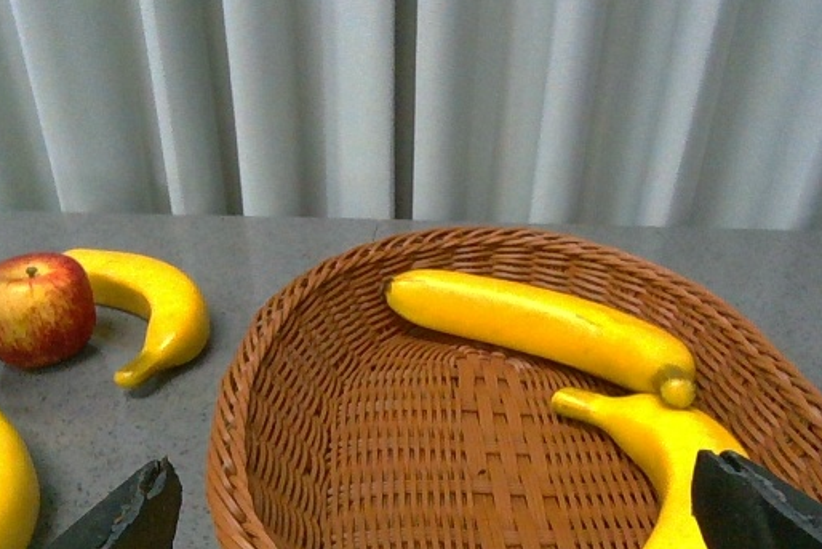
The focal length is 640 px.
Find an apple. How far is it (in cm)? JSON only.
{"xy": [32, 300], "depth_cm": 38.1}
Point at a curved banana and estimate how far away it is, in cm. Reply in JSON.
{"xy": [600, 340], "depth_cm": 34.2}
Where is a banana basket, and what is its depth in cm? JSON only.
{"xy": [430, 535], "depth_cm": 27.6}
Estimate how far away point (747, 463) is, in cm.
9.3
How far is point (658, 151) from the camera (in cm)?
60.0
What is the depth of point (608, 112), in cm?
59.8
